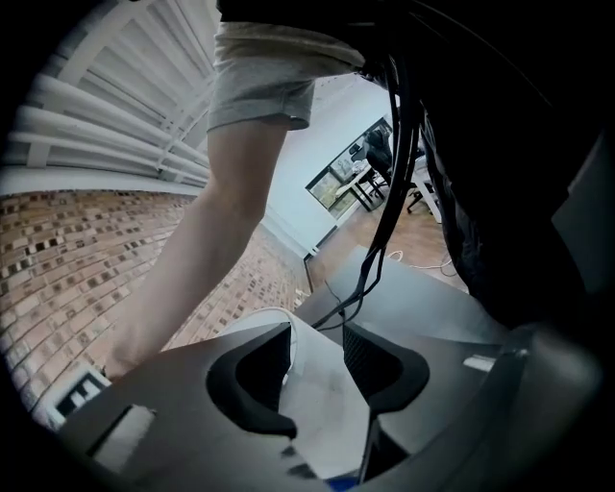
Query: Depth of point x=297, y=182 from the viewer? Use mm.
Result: 3276
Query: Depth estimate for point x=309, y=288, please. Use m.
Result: 2.364
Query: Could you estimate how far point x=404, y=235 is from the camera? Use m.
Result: 1.615
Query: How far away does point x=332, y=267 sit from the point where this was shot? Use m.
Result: 2.448
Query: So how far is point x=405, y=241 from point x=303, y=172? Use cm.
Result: 276.2
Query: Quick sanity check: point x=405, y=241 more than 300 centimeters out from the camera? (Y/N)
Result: N
